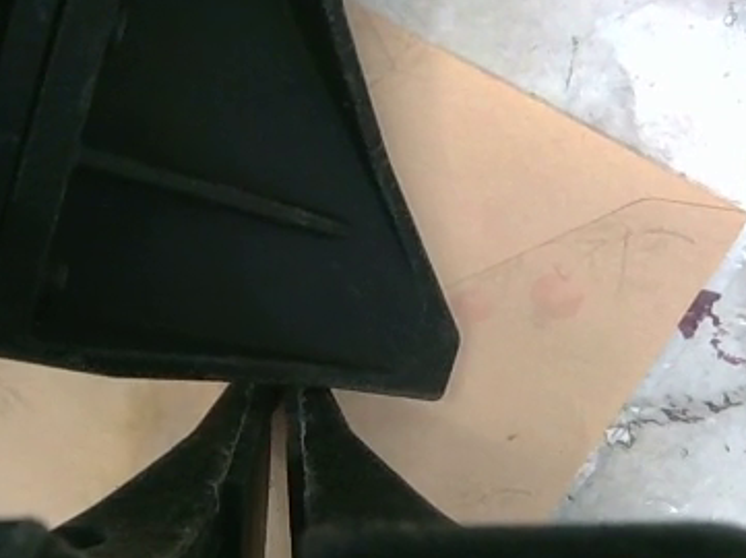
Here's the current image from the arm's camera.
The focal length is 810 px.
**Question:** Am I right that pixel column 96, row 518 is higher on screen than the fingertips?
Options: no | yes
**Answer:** no

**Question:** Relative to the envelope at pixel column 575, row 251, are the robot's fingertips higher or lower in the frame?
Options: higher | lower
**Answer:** lower

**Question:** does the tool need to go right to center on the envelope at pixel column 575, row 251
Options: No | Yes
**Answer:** Yes

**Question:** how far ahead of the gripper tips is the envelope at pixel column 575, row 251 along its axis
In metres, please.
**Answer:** 0.013 metres

